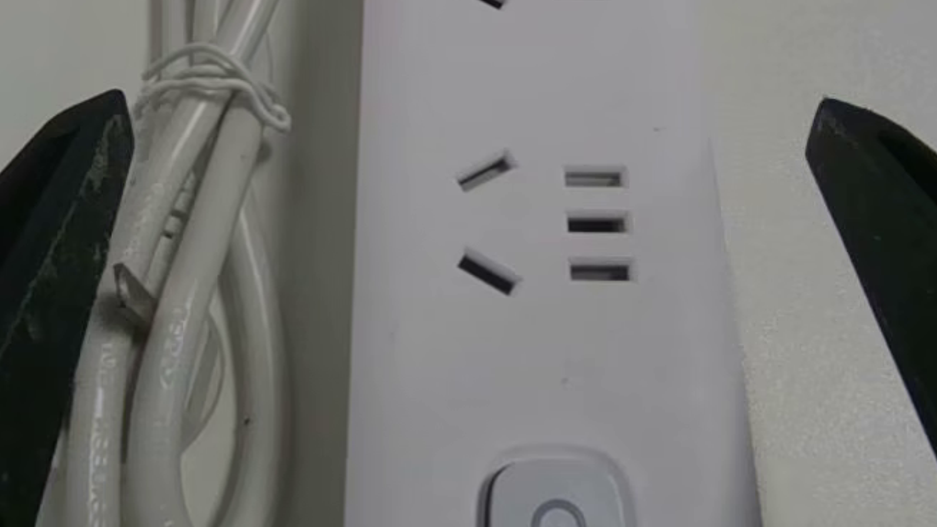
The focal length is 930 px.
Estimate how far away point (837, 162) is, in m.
0.11
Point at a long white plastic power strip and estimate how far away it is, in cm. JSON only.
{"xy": [544, 105], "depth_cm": 12.5}
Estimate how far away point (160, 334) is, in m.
0.13
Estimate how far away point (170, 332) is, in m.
0.13
